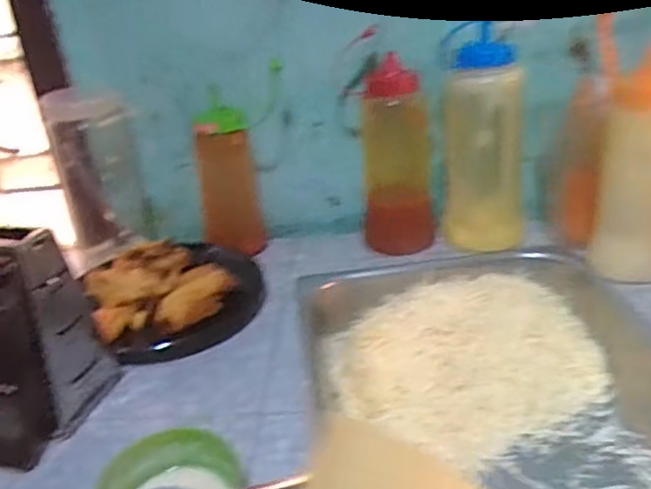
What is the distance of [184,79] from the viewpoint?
770 mm

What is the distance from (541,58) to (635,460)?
466mm

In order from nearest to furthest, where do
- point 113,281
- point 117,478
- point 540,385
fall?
point 117,478
point 540,385
point 113,281

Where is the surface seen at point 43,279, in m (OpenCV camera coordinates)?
(-0.227, 0.028, 0.496)

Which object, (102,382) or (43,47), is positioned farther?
(43,47)

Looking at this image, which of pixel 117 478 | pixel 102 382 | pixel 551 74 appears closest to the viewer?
pixel 117 478

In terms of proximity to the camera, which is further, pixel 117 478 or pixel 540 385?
pixel 540 385

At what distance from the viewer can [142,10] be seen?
0.729m

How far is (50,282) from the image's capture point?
49.5cm

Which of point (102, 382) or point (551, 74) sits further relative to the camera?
point (551, 74)

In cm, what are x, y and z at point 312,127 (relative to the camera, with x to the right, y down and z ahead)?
(-1.6, -14.2, 76.8)

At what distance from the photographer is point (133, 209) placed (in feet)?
2.572

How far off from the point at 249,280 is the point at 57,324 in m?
0.233

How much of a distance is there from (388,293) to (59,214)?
43.6 centimetres

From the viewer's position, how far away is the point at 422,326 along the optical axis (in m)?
0.514

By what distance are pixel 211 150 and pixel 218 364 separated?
25.0 cm

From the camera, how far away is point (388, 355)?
495 mm

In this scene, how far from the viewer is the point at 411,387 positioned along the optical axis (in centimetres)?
49.1

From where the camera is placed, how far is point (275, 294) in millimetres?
697

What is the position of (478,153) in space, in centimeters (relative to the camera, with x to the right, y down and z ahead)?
(16.3, -9.7, 68.6)

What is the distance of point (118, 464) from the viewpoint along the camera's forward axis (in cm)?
42.7

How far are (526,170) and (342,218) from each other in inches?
9.36

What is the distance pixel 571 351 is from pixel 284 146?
40.4 centimetres
